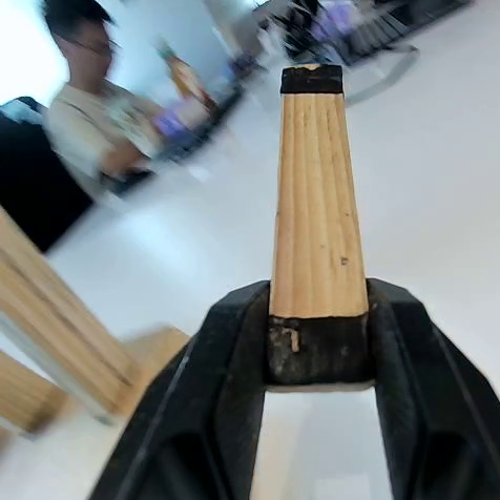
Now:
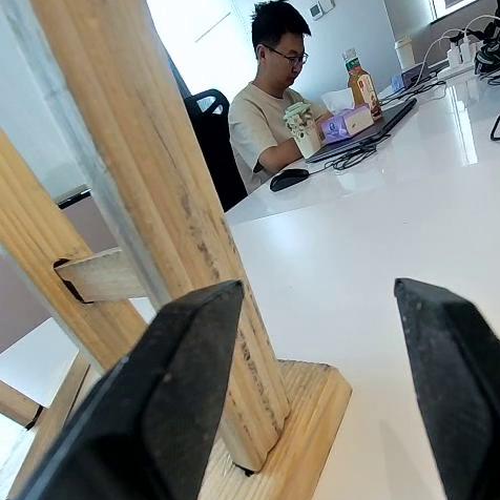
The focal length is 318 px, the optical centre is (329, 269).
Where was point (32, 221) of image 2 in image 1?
out of view
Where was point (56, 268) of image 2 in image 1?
out of view
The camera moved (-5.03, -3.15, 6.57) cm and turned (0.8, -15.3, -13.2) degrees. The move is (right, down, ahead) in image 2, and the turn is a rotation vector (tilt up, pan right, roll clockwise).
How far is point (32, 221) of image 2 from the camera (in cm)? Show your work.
Same point in image 1: out of view, so can't triangulate
Depth ≈ 18.3 cm
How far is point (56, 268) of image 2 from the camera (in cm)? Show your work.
Same point in image 1: out of view, so can't triangulate
Depth ≈ 18.4 cm
